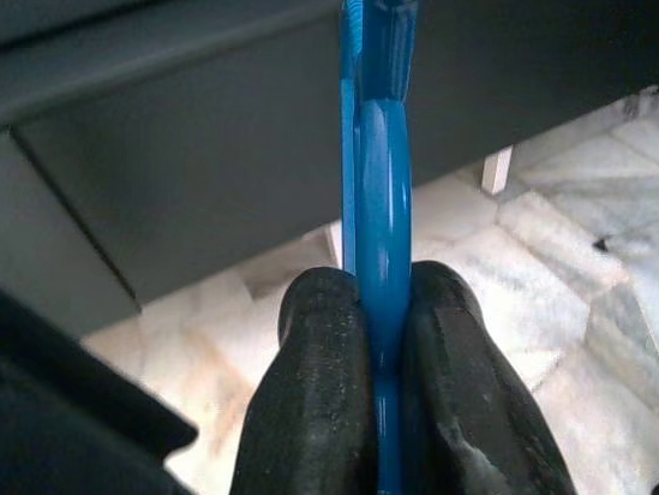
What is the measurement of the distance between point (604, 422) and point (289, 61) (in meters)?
0.684

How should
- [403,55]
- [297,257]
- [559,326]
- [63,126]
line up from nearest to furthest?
[403,55] < [63,126] < [559,326] < [297,257]

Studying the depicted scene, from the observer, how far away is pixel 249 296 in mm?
976

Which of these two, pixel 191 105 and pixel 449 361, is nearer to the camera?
pixel 449 361

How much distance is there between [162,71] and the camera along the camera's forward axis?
505 mm

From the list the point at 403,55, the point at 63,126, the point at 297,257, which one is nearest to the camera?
the point at 403,55

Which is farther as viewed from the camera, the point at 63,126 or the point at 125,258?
the point at 125,258

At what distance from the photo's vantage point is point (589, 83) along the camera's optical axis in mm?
826

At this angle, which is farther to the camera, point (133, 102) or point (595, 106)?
point (595, 106)

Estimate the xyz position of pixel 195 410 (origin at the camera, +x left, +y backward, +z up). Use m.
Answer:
(0.230, -0.834, -0.281)

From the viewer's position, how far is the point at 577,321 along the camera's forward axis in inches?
33.09

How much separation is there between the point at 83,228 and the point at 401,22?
1.930 ft

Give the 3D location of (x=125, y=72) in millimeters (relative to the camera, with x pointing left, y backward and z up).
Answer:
(205, -499, 175)

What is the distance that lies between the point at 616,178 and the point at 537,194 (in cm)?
18.0

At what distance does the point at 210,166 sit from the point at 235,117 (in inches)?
2.74

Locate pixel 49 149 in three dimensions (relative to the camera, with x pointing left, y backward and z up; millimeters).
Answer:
(283, -503, 99)

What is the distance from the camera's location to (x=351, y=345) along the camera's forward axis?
0.228ft

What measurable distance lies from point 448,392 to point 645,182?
119.7 centimetres

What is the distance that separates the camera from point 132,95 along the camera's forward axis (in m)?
0.506

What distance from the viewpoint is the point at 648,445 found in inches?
27.08

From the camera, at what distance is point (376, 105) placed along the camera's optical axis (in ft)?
0.295

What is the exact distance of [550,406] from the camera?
2.461 ft

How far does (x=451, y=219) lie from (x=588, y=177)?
1.084ft
